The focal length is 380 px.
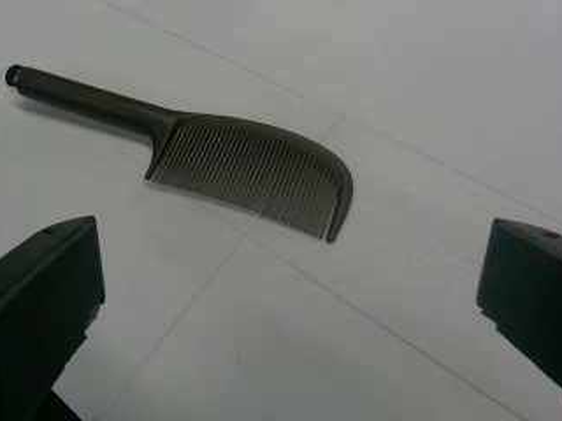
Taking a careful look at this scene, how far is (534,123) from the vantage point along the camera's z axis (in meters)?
0.221

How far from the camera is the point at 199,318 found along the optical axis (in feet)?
0.579

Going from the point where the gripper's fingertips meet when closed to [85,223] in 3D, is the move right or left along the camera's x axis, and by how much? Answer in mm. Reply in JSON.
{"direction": "left", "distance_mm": 45}

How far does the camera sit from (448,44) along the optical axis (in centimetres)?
24.9

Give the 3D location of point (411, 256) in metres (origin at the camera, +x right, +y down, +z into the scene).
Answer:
(0.062, 0.022, 0.188)

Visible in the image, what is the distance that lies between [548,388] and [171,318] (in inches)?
6.40

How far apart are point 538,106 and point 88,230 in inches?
9.65

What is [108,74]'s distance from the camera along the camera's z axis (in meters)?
0.246

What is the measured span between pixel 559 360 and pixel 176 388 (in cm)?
14.0

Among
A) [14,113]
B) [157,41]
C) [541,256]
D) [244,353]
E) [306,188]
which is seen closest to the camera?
[541,256]

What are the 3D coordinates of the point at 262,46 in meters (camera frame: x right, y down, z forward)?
(-0.013, -0.109, 0.254)

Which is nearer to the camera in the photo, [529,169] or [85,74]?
[529,169]

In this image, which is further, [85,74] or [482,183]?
[85,74]

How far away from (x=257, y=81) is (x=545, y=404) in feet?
0.706

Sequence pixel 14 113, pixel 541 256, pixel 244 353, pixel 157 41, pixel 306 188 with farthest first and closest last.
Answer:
pixel 157 41
pixel 14 113
pixel 306 188
pixel 244 353
pixel 541 256

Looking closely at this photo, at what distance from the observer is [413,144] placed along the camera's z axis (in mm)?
217

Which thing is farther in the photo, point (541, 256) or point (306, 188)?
point (306, 188)

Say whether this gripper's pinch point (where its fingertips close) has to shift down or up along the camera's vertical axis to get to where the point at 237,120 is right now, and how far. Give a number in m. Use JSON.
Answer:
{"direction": "up", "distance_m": 0.058}

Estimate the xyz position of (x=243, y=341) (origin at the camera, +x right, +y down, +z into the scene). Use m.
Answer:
(-0.017, 0.059, 0.172)

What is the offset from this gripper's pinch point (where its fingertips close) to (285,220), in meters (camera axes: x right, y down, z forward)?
(0.001, -0.001, 0.084)

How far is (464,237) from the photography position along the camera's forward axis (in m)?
0.192

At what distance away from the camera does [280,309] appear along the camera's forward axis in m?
0.178

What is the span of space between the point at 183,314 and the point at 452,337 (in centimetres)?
12.1

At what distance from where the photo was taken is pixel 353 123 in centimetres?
22.4

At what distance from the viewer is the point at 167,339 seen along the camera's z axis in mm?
172

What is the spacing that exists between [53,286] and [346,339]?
133 millimetres

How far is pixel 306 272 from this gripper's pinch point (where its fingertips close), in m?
0.078
